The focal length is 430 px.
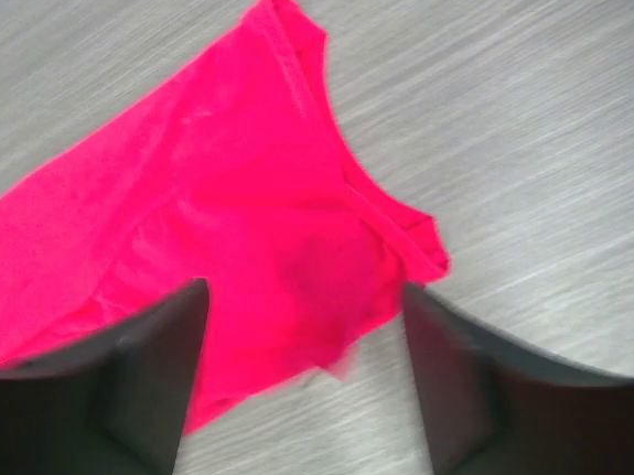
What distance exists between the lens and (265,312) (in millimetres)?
271

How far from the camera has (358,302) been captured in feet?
0.866

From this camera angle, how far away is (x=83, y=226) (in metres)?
0.296

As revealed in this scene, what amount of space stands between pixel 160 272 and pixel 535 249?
233mm

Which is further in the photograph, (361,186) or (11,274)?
(11,274)

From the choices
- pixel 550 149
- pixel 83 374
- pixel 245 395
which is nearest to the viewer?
pixel 83 374

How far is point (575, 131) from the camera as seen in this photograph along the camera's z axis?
0.245m

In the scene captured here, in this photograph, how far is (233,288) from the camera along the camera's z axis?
0.275 metres

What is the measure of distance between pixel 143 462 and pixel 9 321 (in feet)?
0.922

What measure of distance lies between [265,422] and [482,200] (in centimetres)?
19.3

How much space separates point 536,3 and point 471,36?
0.040 m

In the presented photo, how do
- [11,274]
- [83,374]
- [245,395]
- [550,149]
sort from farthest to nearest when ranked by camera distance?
[11,274]
[245,395]
[550,149]
[83,374]

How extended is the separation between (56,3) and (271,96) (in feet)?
0.608

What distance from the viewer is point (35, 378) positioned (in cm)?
6.0

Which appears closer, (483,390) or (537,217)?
(483,390)

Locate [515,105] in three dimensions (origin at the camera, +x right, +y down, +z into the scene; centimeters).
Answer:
(11.5, -7.7, 25.1)

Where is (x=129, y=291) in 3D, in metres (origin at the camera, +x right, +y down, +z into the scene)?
(-0.126, 0.036, 0.288)

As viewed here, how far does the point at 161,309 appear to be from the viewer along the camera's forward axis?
11.2cm

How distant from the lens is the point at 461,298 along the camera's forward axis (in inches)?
10.02

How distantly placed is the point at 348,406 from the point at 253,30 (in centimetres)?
24.5

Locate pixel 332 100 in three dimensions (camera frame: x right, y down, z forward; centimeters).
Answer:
(1.0, -8.6, 27.1)

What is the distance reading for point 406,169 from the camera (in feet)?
0.860

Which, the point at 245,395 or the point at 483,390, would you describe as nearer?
the point at 483,390
